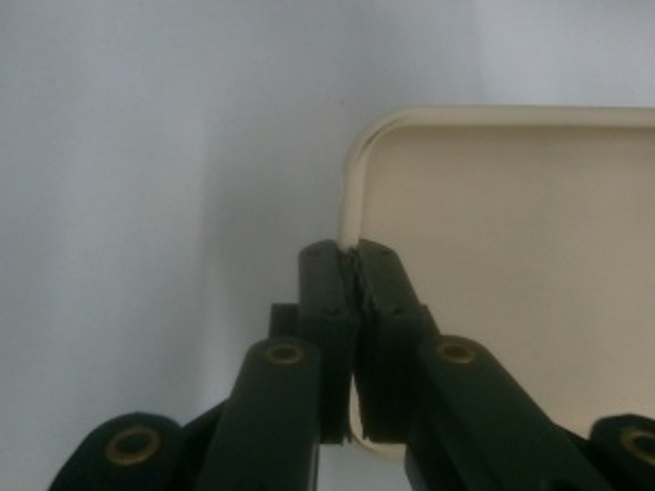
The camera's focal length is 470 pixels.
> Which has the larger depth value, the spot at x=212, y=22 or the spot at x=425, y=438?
the spot at x=212, y=22
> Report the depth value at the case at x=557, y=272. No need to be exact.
about 13cm
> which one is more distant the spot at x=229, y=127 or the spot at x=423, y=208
the spot at x=229, y=127
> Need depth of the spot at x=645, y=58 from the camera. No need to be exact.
about 26cm
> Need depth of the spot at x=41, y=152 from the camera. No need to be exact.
about 14cm
